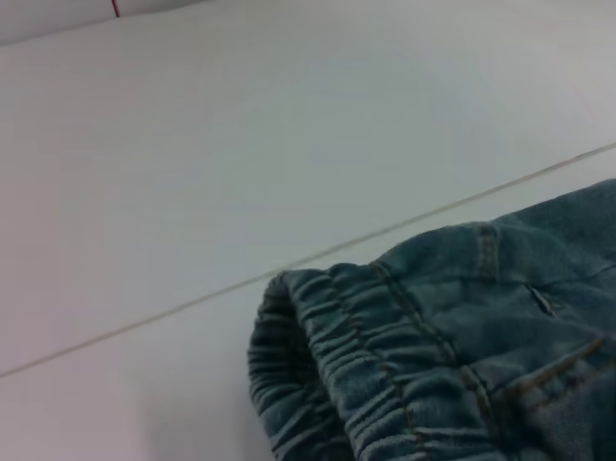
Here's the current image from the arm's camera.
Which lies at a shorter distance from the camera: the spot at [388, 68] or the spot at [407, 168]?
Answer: The spot at [407, 168]
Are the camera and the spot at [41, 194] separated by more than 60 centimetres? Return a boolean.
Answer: False
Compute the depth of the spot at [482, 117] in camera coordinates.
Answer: ~45.4 centimetres
